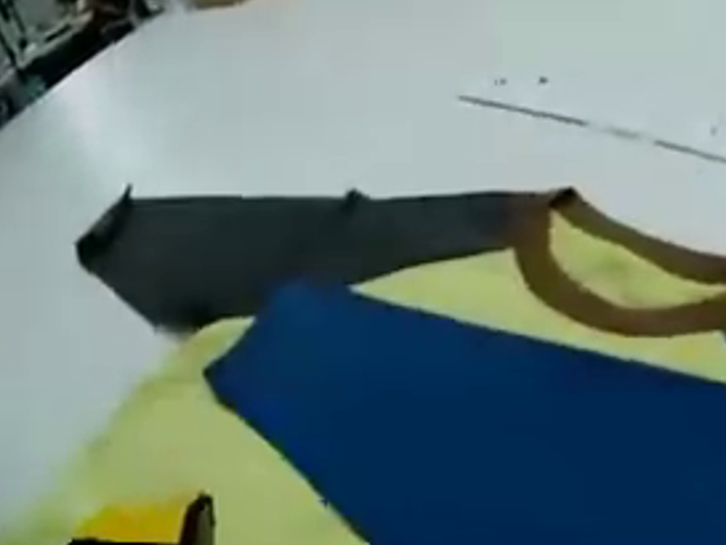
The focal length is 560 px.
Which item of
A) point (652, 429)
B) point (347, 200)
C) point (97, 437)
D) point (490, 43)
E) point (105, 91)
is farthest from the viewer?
point (105, 91)

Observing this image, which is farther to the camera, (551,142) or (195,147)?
(195,147)

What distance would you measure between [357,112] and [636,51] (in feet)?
0.771

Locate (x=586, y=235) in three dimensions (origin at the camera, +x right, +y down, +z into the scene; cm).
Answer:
(10.8, -1.8, 25.9)

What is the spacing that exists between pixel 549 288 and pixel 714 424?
10.0 centimetres

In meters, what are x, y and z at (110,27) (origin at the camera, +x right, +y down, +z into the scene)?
(-2.082, -1.838, 3.831)

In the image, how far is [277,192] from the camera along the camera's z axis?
16.29 inches

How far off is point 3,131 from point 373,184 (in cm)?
147.5

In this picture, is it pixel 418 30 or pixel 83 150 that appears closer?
pixel 418 30

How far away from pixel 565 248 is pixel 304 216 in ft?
0.587

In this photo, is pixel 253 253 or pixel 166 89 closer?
pixel 253 253

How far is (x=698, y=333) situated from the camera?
19.6 cm

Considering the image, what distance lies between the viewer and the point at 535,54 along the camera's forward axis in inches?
16.95

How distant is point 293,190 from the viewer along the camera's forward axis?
407mm

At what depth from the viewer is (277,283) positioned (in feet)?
1.087

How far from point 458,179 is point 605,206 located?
0.319 feet

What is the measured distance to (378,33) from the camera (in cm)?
60.1

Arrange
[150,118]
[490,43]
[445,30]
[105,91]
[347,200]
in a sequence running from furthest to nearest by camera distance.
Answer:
[105,91] → [150,118] → [445,30] → [490,43] → [347,200]

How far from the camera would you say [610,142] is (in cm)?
31.2

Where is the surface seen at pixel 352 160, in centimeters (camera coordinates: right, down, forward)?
(-0.9, -8.1, 40.5)

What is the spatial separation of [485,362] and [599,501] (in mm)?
79

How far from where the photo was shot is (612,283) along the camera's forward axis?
23.2cm

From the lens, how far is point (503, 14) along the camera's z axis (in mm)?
520
